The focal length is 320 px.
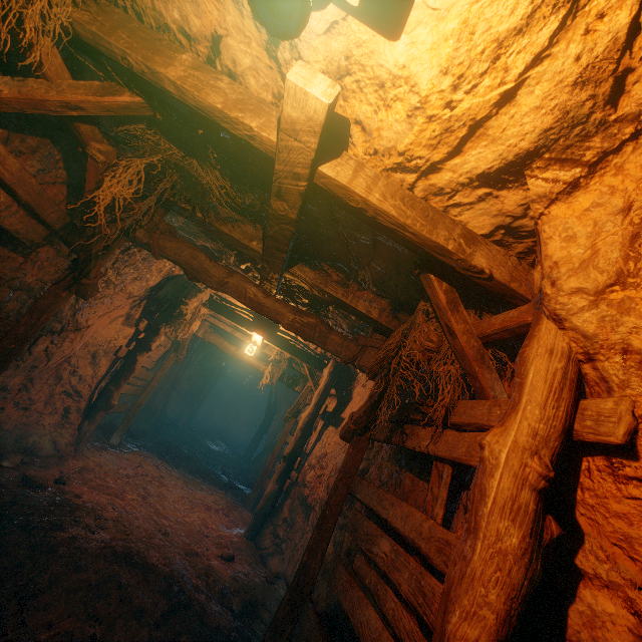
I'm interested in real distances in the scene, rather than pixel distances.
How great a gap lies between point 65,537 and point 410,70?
5690mm

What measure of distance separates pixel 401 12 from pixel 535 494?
97.9 inches

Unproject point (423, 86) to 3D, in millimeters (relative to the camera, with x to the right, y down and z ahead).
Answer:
(578, -1317, 1805)

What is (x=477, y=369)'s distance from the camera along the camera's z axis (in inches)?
107

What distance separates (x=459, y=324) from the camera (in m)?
2.80

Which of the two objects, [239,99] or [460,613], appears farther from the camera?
[239,99]

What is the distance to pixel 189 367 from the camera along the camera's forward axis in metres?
14.8

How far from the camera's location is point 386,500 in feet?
10.1

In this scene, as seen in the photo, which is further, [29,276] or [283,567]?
[283,567]

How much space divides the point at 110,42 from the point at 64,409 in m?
6.51

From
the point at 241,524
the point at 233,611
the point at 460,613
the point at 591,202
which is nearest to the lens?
the point at 460,613

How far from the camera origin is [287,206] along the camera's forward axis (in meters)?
2.75

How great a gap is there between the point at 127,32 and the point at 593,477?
4016 mm

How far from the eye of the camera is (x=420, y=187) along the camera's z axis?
2.43 m

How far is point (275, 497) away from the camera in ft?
23.0

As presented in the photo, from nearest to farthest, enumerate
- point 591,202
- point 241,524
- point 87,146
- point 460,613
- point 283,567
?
point 460,613
point 591,202
point 87,146
point 283,567
point 241,524

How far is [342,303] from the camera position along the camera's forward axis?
423cm

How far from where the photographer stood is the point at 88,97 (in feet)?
8.38

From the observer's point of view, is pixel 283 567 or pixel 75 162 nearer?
pixel 75 162

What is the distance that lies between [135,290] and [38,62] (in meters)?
4.80

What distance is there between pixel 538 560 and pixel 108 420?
11923 mm

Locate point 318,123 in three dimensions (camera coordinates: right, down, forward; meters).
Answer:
(-0.01, -1.17, 1.91)

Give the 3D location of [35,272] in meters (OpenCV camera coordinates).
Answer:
(-3.55, -0.60, 3.99)
